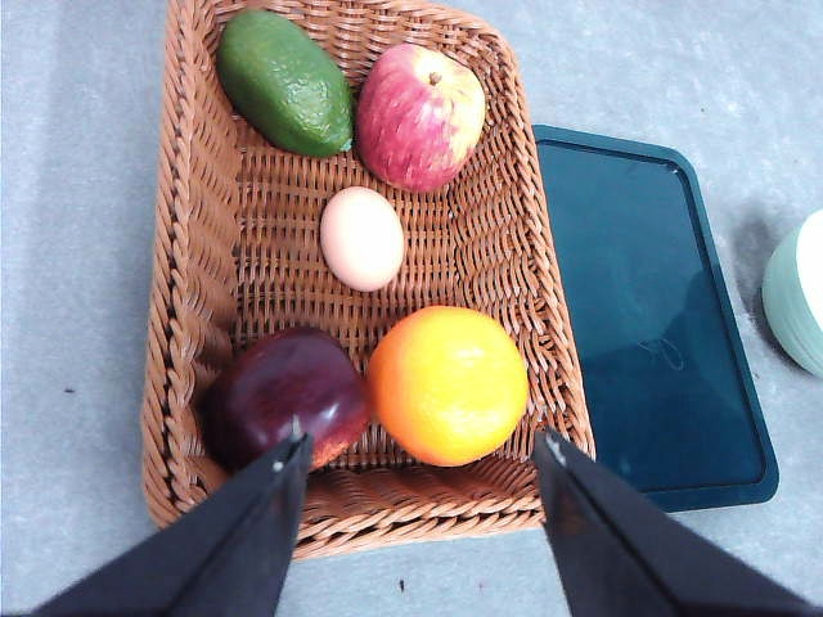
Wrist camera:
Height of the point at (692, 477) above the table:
0 mm.
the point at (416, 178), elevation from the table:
45 mm.
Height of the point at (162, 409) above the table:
63 mm.
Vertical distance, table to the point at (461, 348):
73 mm.
